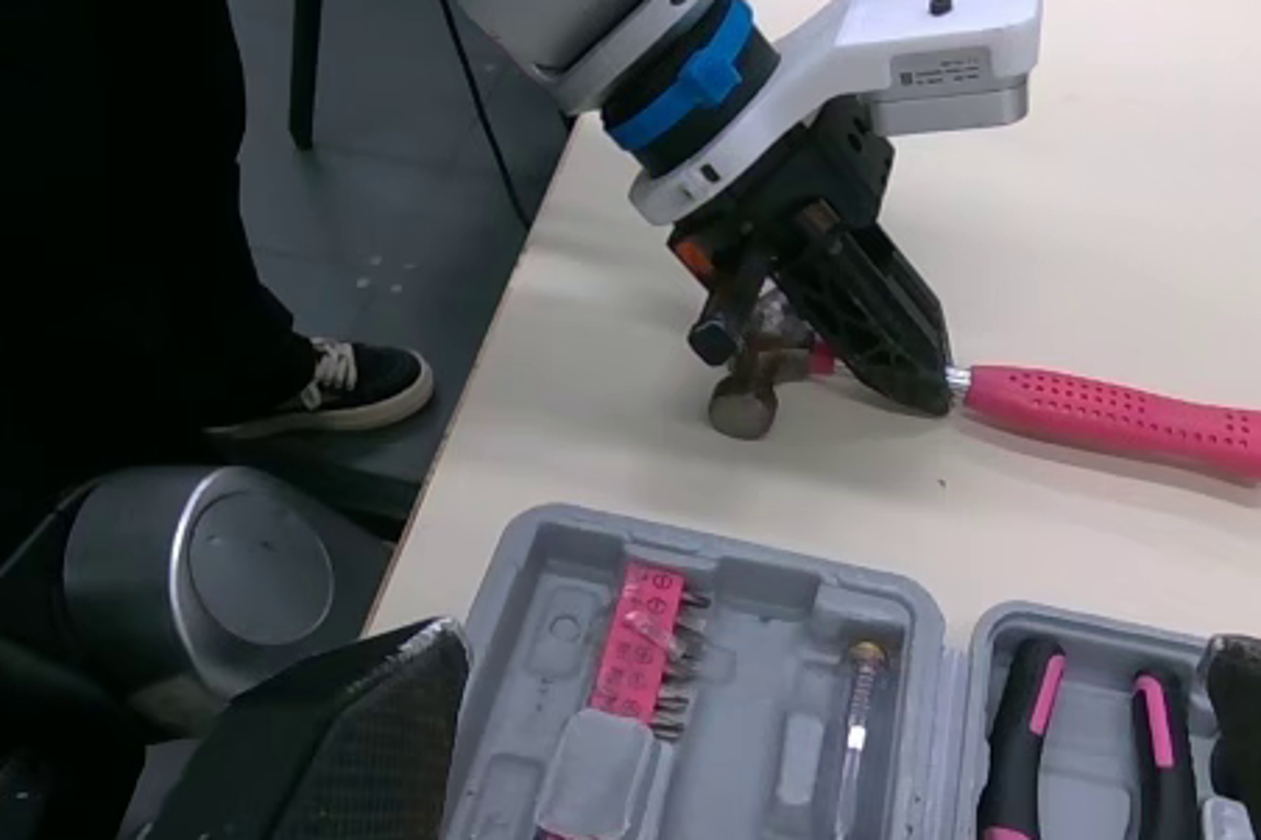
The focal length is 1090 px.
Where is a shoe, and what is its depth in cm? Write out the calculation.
Pixel: (364, 389)
Opposite edges: (317, 338), (323, 430)
Size in pixels = √((323 - 317)² + (430 - 338)²) = 92 px
True size ≈ 9.5 cm
Distance = focal length × true size / size in pixels = 1090 × 9.5 / 92 = 112.6 cm
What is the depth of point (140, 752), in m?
0.350
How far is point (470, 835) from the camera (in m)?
0.259
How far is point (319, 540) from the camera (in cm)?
38.8
